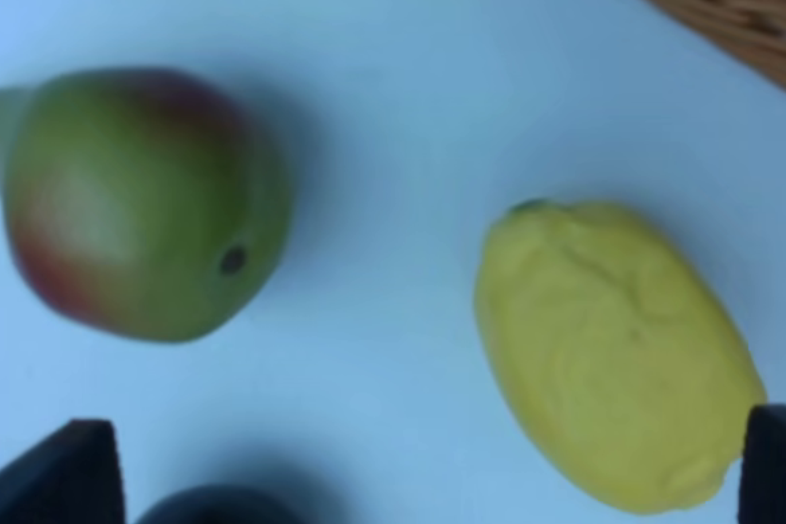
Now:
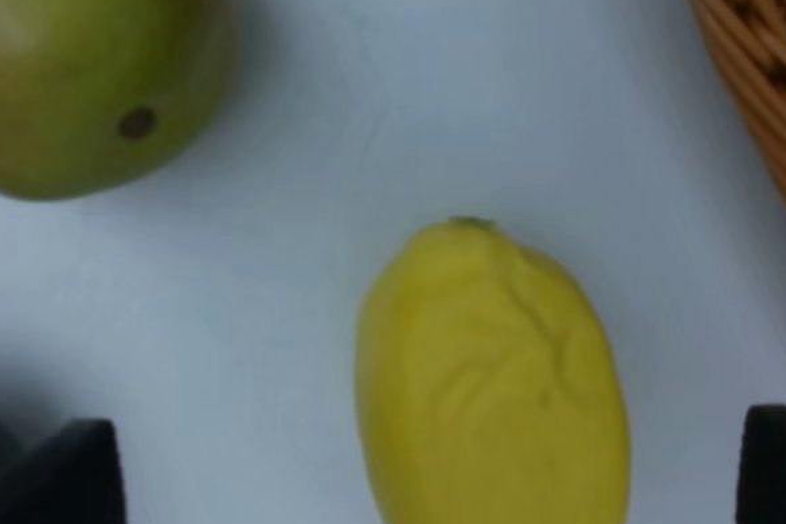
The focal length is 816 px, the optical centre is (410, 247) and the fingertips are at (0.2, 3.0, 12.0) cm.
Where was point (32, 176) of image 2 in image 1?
[172, 330]
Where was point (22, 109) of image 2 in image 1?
[138, 293]
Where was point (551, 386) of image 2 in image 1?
[636, 321]
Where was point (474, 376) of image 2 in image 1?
[569, 340]
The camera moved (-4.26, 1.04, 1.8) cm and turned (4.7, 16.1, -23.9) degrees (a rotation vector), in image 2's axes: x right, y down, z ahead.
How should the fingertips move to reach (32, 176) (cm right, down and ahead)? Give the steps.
Same point in image 1: (172, 330)
Lens distortion: small
With the camera's turn undone = (172, 330) rotated by (-4.7, -16.1, 23.9) degrees = (-134, 242)
Disparity in x = -134 − 32 = -166 px
Pixels from centre = -134 − 410 = -544 px
Depth = (focal length × move right − pixels from centre × move ahead) ÷ disparity = (816 × (-4.26) − (-544) × 1.8) ÷ (-166) = (-3476.16 − (-979.2)) ÷ (-166) = -2496.96 ÷ (-166) = 15.0 cm
Right of the camera = (x − centre x) × depth ÷ focal length = (32 − 410) × 15.0 ÷ 816 = -6.9 cm
Down from the camera = (y − centre y) × depth ÷ focal length = (176 − 247) × 15.0 ÷ 816 = -1.3 cm
Offset = (right, down, depth) − fingertips = (-6.9, -1.3, 15.0) − (0.2, 3.0, 12.0) = (-7.1, -4.3, 3.0) cm
Between the fingers? no
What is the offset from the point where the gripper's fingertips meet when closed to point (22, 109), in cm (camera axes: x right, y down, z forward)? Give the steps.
Same point in image 1: (138, 293)
Lens distortion: small
With the camera's turn undone = (138, 293) rotated by (-4.7, -16.1, 23.9) degrees = (-155, 186)
Disparity in x = -155 − 22 = -177 px
Pixels from centre = -155 − 410 = -565 px
Depth = (focal length × move right − pixels from centre × move ahead) ÷ disparity = (816 × (-4.26) − (-565) × 1.8) ÷ (-177) = (-3476.16 − (-1017)) ÷ (-177) = -2459.16 ÷ (-177) = 13.9 cm
Right of the camera = (x − centre x) × depth ÷ focal length = (22 − 410) × 13.9 ÷ 816 = -6.6 cm
Down from the camera = (y − centre y) × depth ÷ focal length = (109 − 247) × 13.9 ÷ 816 = -2.4 cm
Offset = (right, down, depth) − fingertips = (-6.6, -2.4, 13.9) − (0.2, 3.0, 12.0) = (-6.8, -5.4, 1.9) cm
Between the fingers? no
